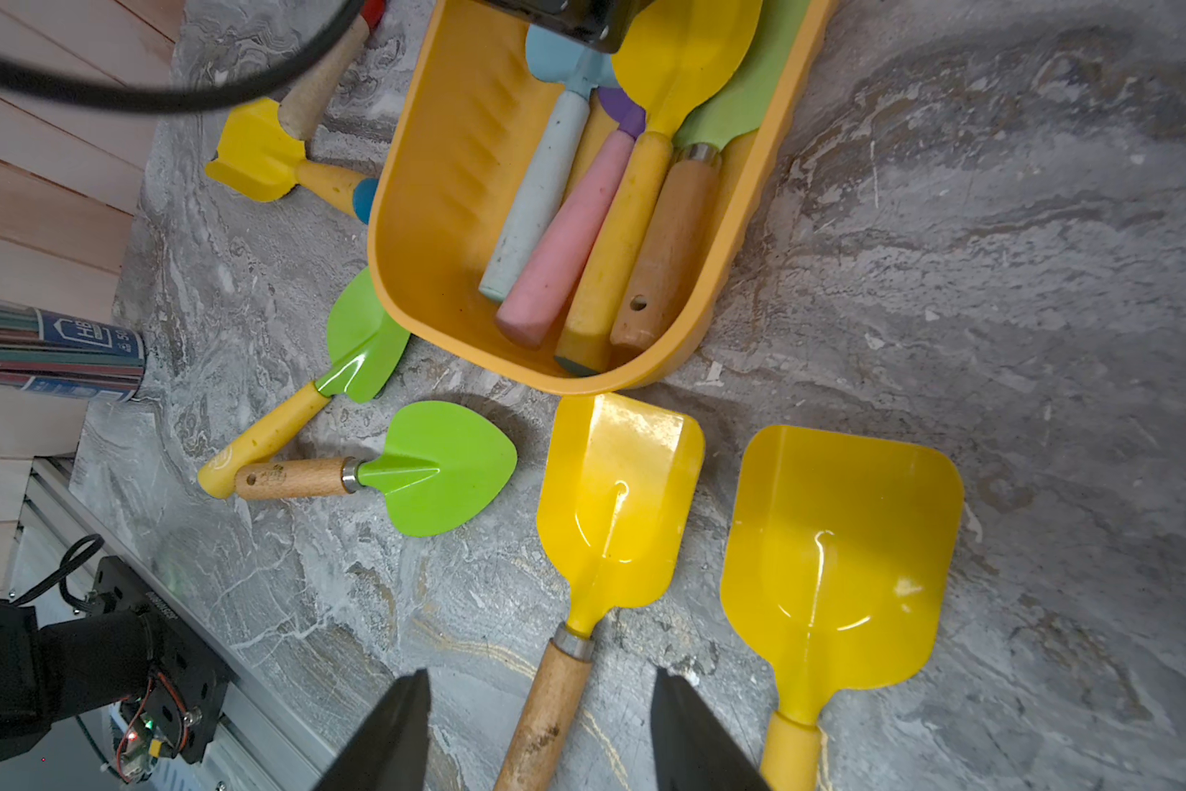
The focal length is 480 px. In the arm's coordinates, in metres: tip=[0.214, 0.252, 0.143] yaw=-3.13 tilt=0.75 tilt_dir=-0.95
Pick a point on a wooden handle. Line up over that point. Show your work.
Wooden handle: pixel (543, 737)
Spot straight below the gripper: (688, 587)
Gap right in the image ~ -0.058 m
Gap up in the image ~ -0.061 m
Image right, in the arm's axes = (cos(yaw), sin(yaw)) = (cos(-3.13), sin(-3.13)) = (-1.000, -0.012)
Image up, in the arm's axes = (-sin(yaw), cos(yaw)) = (0.012, -1.000)
Move = gap right * image right + gap up * image up = -0.058 * (-1.000, -0.012) + (-0.061) * (0.012, -1.000) = (0.057, 0.062) m
New position = tip + move = (0.214, 0.252) + (0.057, 0.062) = (0.271, 0.314) m
Length of the move = sqrt(0.057**2 + 0.062**2) = 0.084 m
Lined up to begin with (within 0.02 m)? 0.084 >= 0.02, so no
